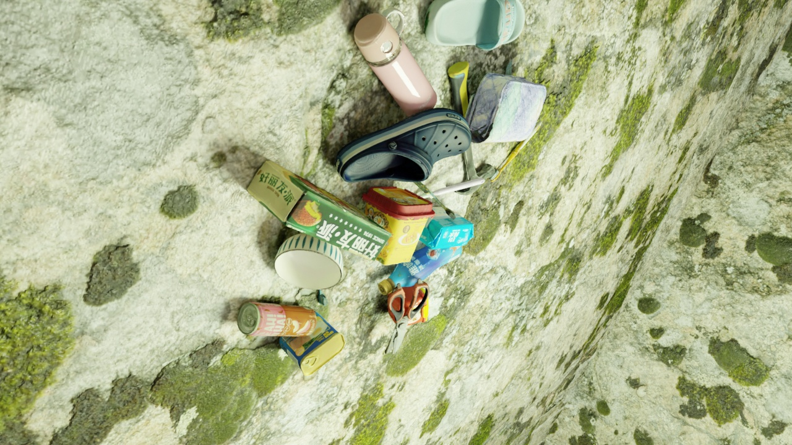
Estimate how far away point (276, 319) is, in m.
0.995
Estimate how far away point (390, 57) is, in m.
0.882
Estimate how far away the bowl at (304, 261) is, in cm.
97.8
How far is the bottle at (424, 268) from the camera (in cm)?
125.2
